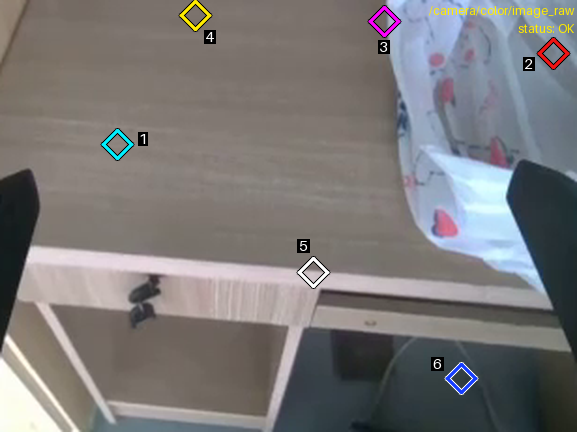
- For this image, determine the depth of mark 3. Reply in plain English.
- Mark 3 lies at roughly 64.2 cm from the camera.
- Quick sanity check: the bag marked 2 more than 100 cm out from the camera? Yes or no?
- no
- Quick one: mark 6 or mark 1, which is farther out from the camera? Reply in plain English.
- Comparing how far mark 1 and mark 6 are from the camera, the farther is mark 6.
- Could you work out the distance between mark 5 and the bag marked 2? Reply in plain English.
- The straight-line distance between mark 5 and the bag marked 2 is 32.2 cm.
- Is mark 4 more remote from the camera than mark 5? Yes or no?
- yes
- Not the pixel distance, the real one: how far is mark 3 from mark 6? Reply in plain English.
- distance from mark 3 to mark 6 is roughly 75.7 cm
